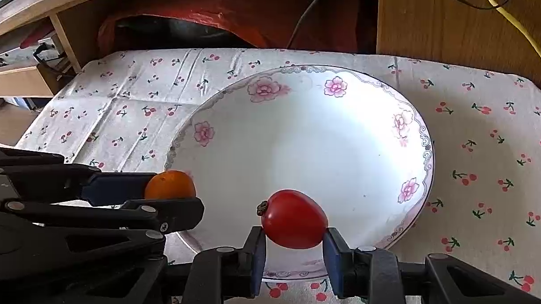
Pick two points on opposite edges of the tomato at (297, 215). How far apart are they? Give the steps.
Actual size ≈ 2.6 cm
Endpoints: (273, 242), (313, 199)
Apparent size = sqrt((313 - 273)^2 + (242 - 199)^2) = 59 px
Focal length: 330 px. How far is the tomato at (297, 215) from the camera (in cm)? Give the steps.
Distance = focal length * actual size / apparent size = 330 * 2.6 / 59 = 14.5 cm
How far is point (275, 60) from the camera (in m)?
0.32
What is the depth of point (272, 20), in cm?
36.4
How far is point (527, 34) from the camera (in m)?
0.22
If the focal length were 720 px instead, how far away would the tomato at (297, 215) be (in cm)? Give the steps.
Distance = focal length * actual size / apparent size = 720 * 2.6 / 59 = 31.7 cm
